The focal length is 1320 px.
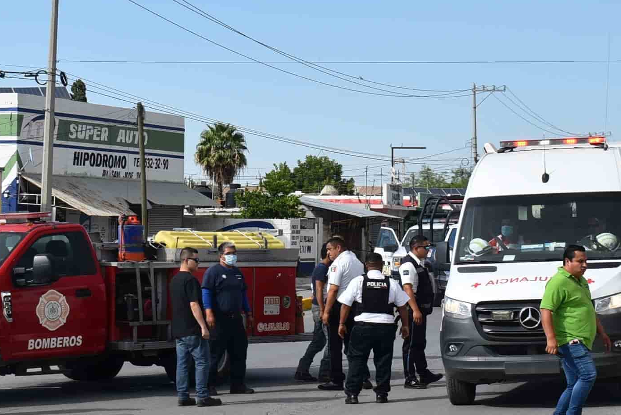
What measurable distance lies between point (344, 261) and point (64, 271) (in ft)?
11.0

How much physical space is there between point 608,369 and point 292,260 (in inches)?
213

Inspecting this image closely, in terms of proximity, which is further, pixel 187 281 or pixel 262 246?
pixel 262 246

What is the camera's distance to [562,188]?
1461 centimetres

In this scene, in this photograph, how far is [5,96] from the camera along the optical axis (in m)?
45.3

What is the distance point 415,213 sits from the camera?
213ft

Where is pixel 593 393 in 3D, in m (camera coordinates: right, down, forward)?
(3.15, 2.07, 14.71)

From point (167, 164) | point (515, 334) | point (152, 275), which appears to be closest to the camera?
point (515, 334)

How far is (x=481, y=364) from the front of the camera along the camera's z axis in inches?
521

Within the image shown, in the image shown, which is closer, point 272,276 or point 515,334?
point 515,334

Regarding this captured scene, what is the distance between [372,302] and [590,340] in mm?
3384

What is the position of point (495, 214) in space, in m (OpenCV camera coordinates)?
(2.05, 0.08, 14.68)

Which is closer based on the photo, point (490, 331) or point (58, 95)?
point (490, 331)

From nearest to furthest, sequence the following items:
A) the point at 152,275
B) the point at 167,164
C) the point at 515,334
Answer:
the point at 515,334 < the point at 152,275 < the point at 167,164

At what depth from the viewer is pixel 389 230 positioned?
42.1 meters

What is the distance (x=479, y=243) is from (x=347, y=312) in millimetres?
1682

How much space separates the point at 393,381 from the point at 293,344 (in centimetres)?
629

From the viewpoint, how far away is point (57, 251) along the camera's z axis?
15706mm

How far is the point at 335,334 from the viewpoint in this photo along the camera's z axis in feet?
51.3

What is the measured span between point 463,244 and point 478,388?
1.98 meters

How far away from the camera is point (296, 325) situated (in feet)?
57.6

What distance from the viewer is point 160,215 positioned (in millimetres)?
52079

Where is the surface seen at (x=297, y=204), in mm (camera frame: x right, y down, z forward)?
(-616, -161, 63405)
